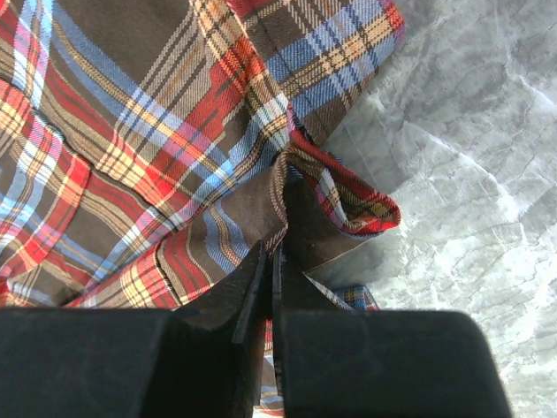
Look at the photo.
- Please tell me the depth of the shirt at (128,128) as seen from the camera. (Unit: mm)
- 168mm
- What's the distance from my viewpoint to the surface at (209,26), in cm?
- 12.8cm
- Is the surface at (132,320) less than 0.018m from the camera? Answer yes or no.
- No
